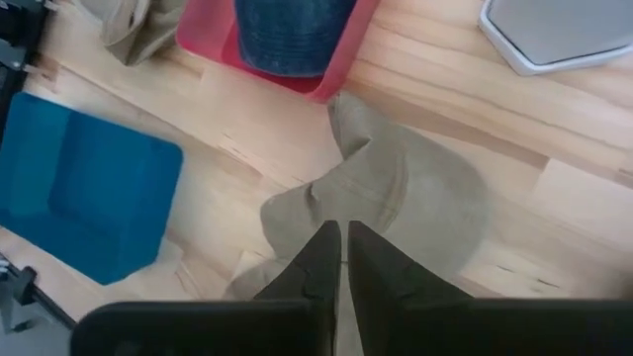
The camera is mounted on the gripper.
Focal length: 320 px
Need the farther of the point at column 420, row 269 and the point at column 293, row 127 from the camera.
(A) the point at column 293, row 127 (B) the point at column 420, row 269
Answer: (A) the point at column 293, row 127
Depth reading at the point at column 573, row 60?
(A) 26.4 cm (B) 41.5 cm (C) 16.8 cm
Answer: (A) 26.4 cm
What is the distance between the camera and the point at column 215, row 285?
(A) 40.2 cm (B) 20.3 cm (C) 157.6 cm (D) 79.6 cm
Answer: (A) 40.2 cm
